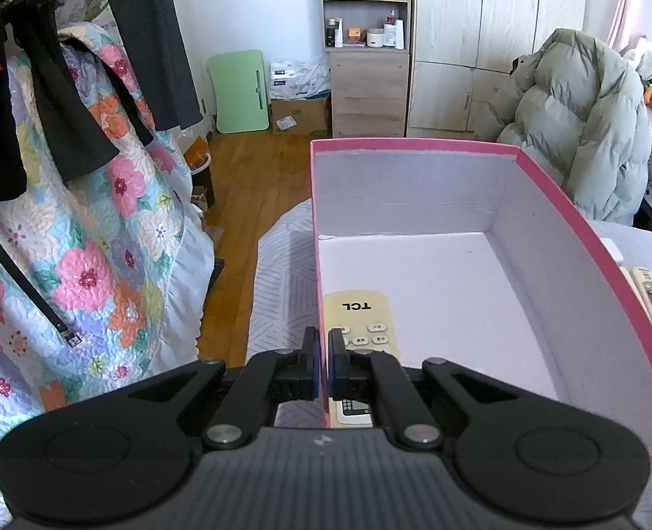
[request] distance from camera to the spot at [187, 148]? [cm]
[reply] 134 cm
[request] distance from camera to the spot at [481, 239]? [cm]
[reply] 35 cm
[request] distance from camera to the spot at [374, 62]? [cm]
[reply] 164 cm
